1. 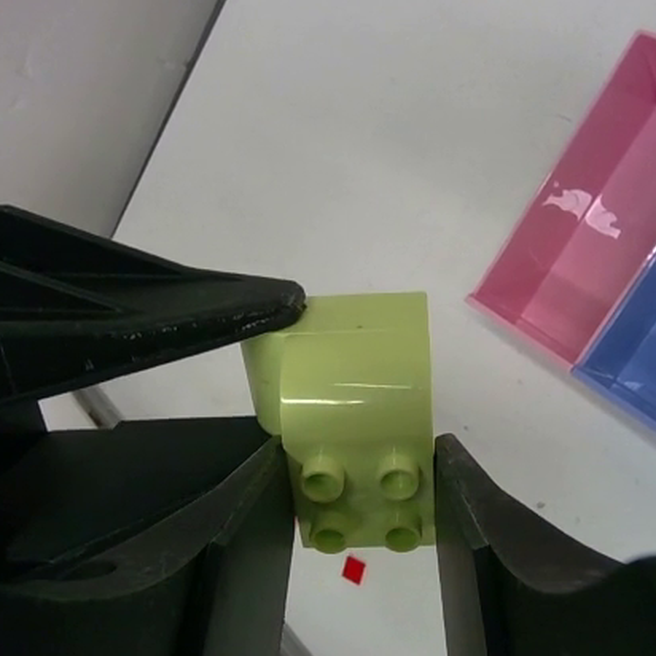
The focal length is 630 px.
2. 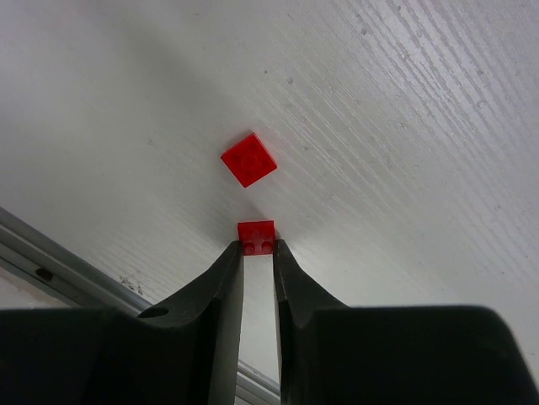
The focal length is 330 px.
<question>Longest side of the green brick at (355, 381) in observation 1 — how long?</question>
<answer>approximately 2.3 in</answer>
